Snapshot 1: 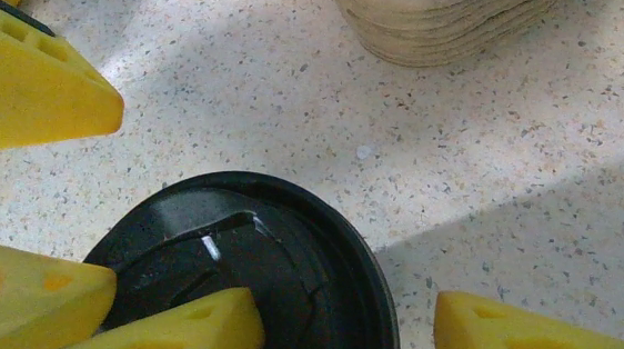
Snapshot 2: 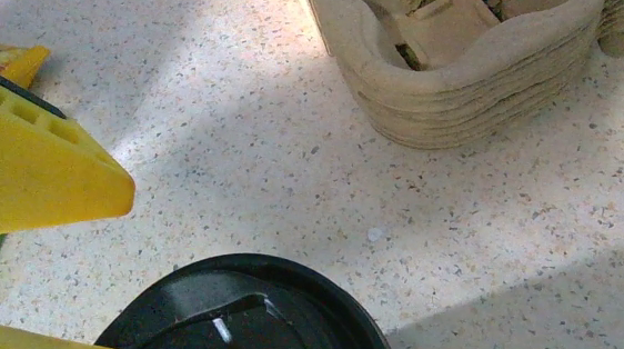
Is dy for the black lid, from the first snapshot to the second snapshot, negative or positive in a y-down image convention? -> Positive
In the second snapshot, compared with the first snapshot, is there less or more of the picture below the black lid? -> Less
